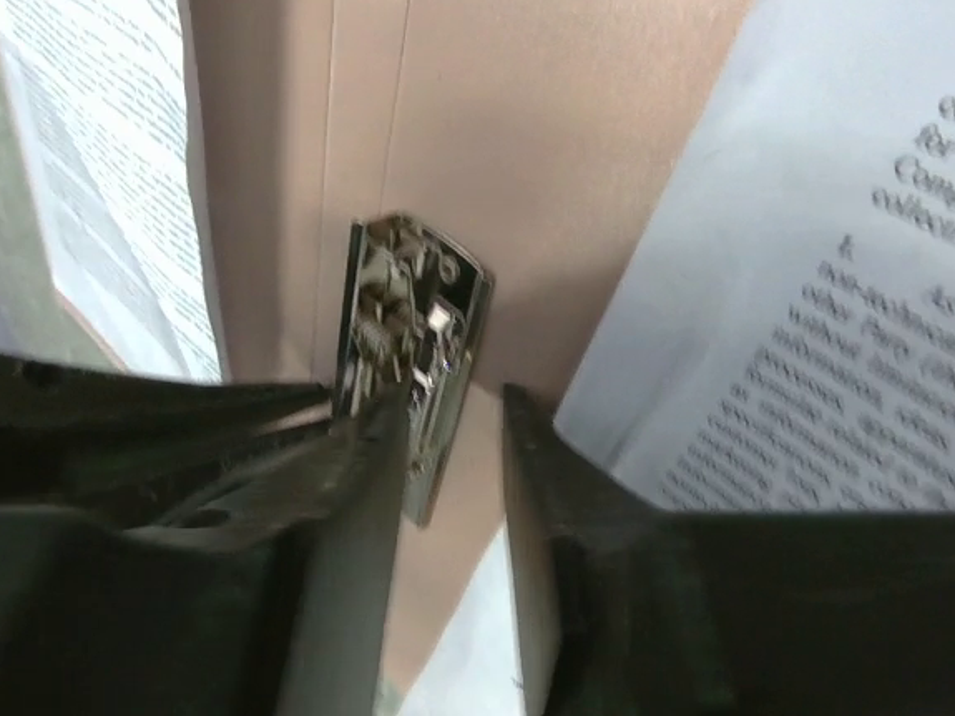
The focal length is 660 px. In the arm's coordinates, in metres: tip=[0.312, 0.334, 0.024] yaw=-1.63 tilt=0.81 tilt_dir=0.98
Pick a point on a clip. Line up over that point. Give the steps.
Clip: pixel (411, 323)
Where the gripper would land: (480, 382)
Gap right in the picture ≈ -0.020 m
Gap up in the picture ≈ 0.010 m
Picture right, in the arm's axes = (cos(yaw), sin(yaw)) = (cos(-1.63), sin(-1.63)) = (-0.059, -0.998)
Picture up, in the arm's axes = (-sin(yaw), cos(yaw)) = (0.998, -0.059)
Move = gap right × picture right + gap up × picture up = -0.020 × (-0.059, -0.998) + 0.010 × (0.998, -0.059) = (0.011, 0.019) m
Goal = tip + move = (0.312, 0.334) + (0.011, 0.019) = (0.323, 0.353) m
Distance to move = √(0.011² + 0.019²) = 0.022 m
Lined up already (within 0.02 m)? 0.022 ≥ 0.02, so no
